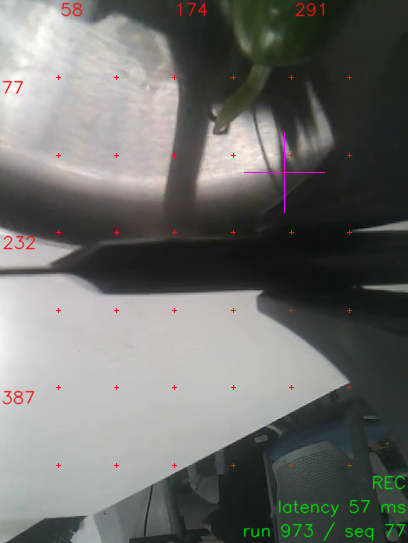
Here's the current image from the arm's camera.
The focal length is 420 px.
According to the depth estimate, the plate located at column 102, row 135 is 5.3 inches from the camera.
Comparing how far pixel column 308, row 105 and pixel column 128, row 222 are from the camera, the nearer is pixel column 308, row 105.
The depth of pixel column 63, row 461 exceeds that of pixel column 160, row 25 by 13.1 inches.
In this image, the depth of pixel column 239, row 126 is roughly 5.5 inches.
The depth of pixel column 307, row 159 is 5.9 inches.
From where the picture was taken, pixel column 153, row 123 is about 5.3 inches away.
